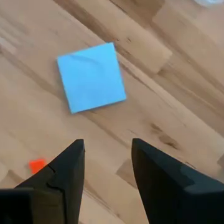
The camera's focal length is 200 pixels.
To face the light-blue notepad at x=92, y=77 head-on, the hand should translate 1 cm to the left and 1 cm up.
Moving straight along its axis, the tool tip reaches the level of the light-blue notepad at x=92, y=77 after 17 cm.
